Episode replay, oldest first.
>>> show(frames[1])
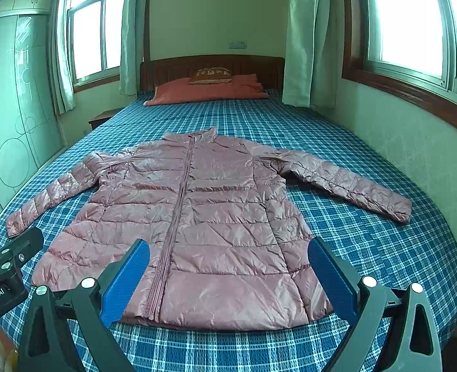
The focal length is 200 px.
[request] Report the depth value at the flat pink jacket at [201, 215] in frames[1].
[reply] ~0.32 m
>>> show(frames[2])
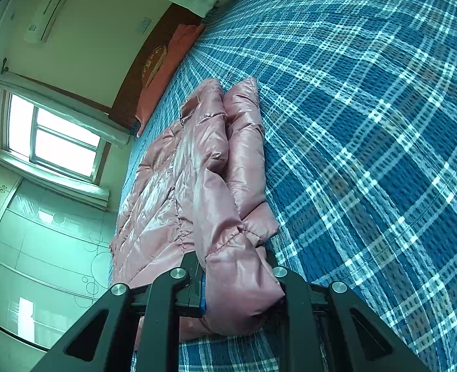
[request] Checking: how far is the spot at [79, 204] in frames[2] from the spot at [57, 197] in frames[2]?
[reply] ~0.38 m
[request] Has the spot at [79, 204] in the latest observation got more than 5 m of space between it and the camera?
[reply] No
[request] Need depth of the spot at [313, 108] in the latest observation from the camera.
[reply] ~0.13 m
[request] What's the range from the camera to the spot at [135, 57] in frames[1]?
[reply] ~1.57 m
